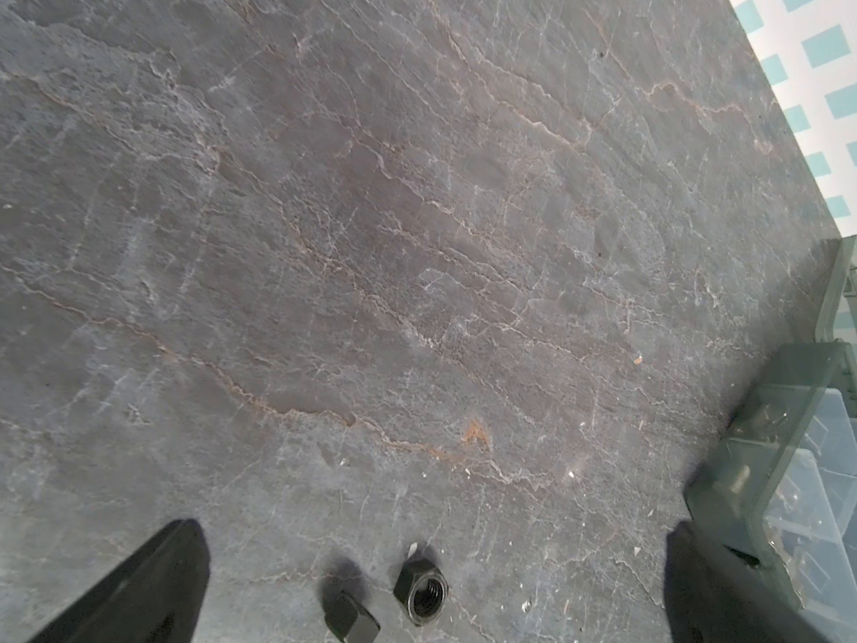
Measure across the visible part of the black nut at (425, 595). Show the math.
Real size ≈ 2.6 cm
Edge pixels: (404, 564), (438, 614)
Apparent size = √((438 - 404)² + (614 - 564)²) = 60 px
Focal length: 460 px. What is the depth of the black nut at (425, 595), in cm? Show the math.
Distance = focal length · real size / apparent size = 460 · 2.6 / 60 = 19.9 cm
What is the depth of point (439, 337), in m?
0.23
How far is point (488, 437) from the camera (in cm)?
24.3
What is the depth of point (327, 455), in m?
0.20
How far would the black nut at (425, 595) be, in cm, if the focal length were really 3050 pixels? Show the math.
Distance = focal length · real size / apparent size = 3050 · 2.6 / 60 = 132.2 cm
